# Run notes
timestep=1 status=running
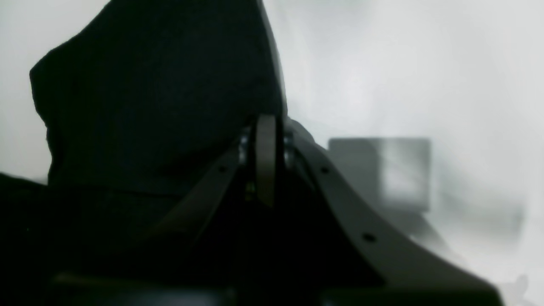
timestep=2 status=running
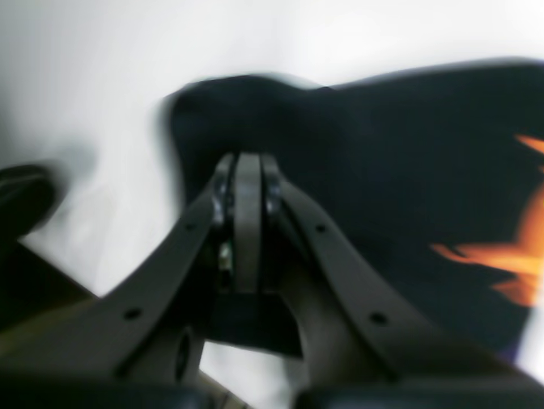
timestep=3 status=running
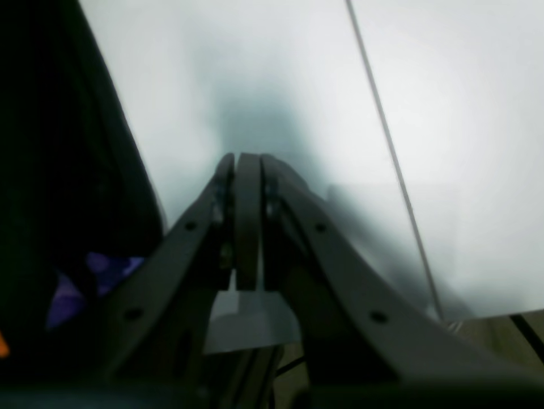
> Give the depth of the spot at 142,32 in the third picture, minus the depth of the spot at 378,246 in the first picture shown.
8.6 cm.
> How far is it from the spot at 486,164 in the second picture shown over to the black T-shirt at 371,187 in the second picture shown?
6.7 cm.
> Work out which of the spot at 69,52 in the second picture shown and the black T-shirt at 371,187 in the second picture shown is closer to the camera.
The black T-shirt at 371,187 in the second picture shown.
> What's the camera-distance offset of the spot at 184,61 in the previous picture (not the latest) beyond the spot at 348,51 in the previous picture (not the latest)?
5.3 cm.
